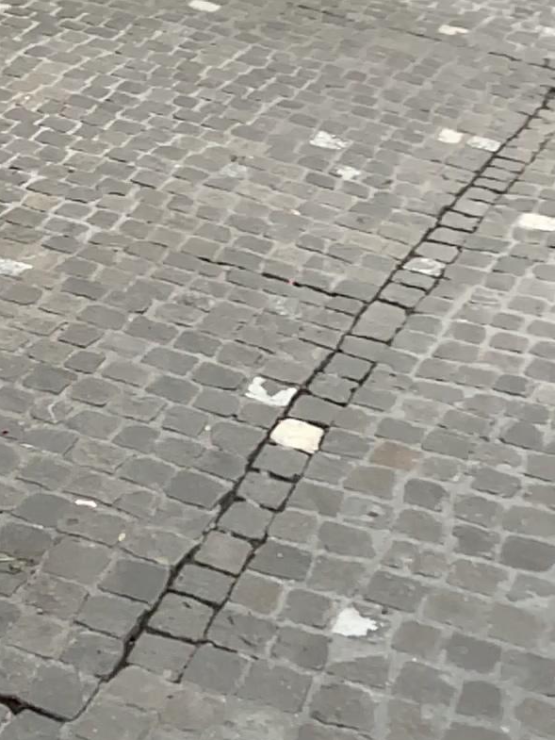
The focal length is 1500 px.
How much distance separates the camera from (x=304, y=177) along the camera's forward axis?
4419 mm

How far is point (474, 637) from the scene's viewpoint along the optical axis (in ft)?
8.50

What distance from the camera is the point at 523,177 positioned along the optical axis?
4.60 metres

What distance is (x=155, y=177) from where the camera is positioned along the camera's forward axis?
4.27m

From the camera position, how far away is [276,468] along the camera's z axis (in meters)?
3.03

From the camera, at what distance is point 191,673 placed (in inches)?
95.8

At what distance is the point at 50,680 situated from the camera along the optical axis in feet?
7.76
